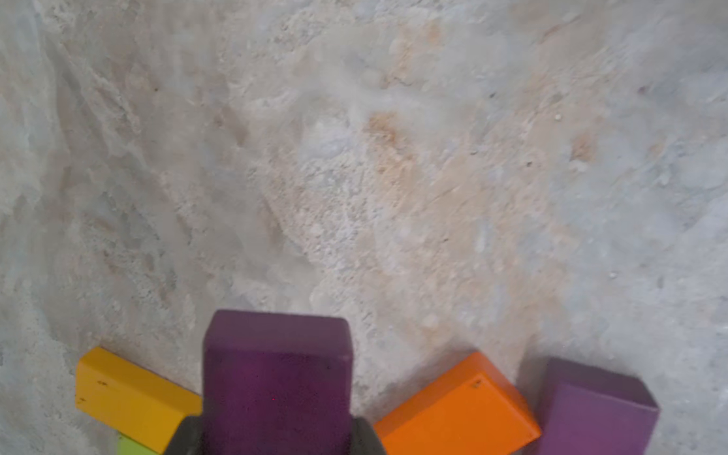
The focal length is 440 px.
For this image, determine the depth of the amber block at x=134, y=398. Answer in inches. 8.0
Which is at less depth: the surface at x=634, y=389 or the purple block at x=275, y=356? purple block at x=275, y=356
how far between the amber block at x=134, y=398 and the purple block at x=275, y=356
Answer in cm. 16.8
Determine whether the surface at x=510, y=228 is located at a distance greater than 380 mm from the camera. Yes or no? No.
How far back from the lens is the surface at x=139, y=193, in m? 0.184
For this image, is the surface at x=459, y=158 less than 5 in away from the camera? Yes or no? No.
